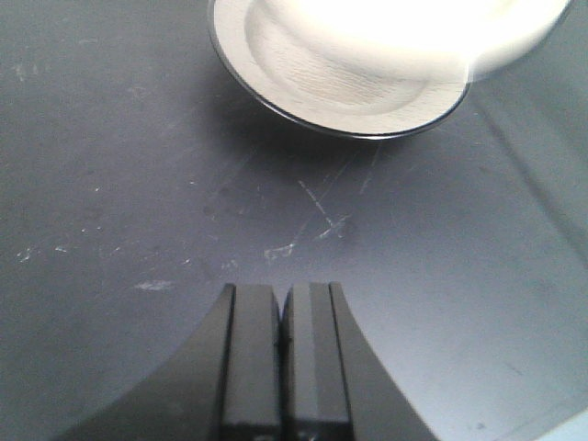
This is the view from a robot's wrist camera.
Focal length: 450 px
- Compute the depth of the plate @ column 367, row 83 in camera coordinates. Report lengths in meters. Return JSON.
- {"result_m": 0.383}
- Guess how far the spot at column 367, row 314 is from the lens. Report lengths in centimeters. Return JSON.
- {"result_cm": 31.1}
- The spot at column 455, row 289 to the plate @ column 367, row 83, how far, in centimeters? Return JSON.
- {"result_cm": 17.9}
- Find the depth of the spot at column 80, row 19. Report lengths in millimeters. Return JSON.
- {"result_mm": 411}
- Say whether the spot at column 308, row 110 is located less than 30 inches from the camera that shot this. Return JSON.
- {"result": true}
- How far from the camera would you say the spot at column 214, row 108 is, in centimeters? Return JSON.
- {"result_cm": 38.2}
